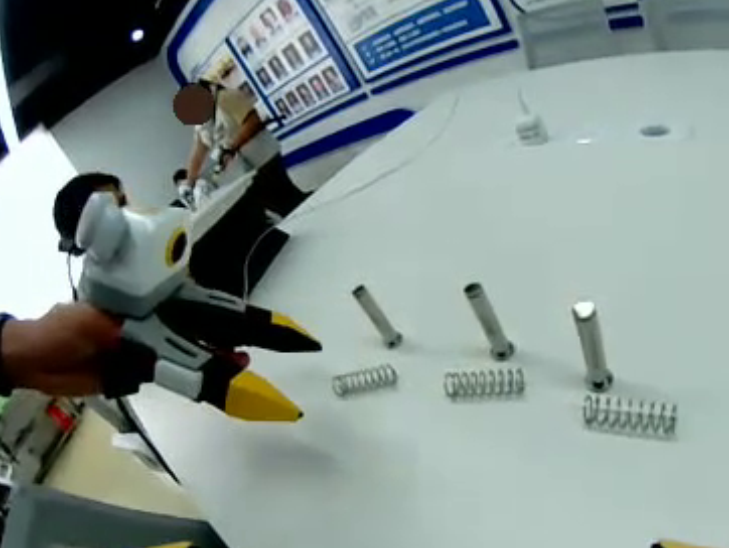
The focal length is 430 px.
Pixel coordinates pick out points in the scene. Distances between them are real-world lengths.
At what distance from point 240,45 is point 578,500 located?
3983 millimetres

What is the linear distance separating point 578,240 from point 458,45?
236.3 centimetres

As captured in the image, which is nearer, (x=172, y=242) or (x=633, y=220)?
(x=172, y=242)

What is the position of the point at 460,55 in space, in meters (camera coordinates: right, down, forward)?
(0.514, -1.343, 2.276)

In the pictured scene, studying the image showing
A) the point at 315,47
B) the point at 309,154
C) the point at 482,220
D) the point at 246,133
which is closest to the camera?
the point at 482,220

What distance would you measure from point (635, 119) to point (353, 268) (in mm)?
436

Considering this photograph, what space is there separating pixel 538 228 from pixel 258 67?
11.962 ft

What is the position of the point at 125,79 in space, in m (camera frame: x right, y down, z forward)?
(-2.748, -2.312, 3.915)

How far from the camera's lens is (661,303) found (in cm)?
22.7

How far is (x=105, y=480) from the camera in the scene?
2.157 m

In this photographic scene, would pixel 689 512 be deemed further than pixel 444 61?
No

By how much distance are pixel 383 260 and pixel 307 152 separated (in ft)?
11.626

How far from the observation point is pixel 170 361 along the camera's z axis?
23.5 centimetres

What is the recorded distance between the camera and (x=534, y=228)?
1.226 ft

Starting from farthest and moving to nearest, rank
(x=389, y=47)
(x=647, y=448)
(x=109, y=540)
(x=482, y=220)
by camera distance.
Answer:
(x=389, y=47) → (x=482, y=220) → (x=109, y=540) → (x=647, y=448)

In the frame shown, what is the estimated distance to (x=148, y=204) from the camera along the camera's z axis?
413.9cm

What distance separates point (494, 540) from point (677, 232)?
10.65 inches

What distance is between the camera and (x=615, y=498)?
152 millimetres

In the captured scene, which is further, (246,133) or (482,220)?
(246,133)

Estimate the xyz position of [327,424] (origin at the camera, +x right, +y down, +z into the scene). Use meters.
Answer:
(-0.030, 0.113, 0.308)

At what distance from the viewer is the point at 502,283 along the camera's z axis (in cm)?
33.3

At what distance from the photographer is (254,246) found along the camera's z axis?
705mm

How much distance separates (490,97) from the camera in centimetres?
92.7
